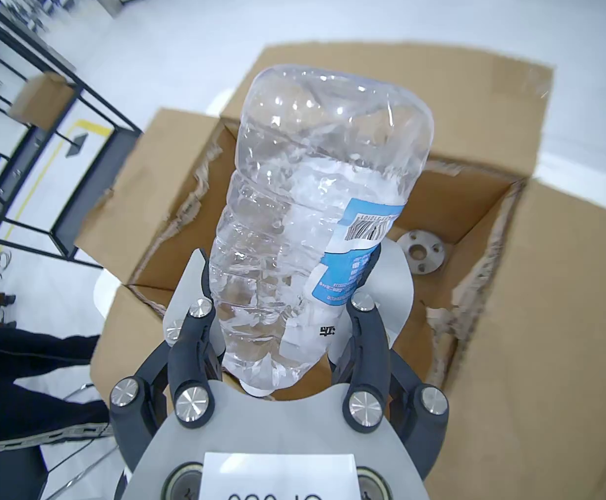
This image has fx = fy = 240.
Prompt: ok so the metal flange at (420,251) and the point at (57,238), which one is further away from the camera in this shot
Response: point at (57,238)

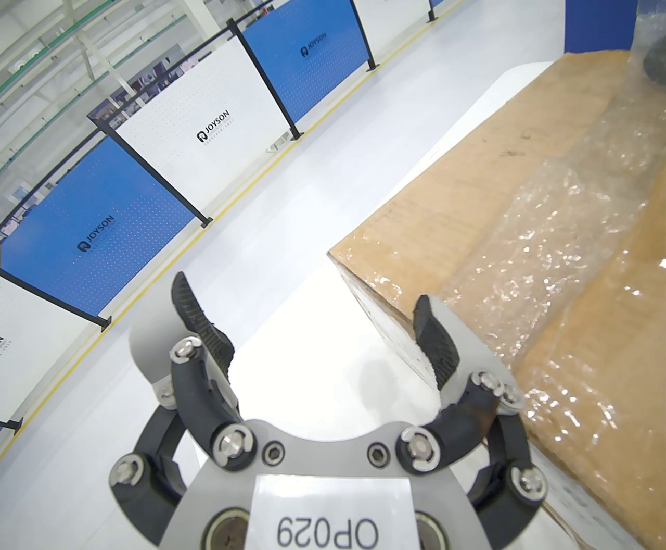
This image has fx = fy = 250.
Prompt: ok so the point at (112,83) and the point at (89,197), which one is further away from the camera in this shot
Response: point at (112,83)

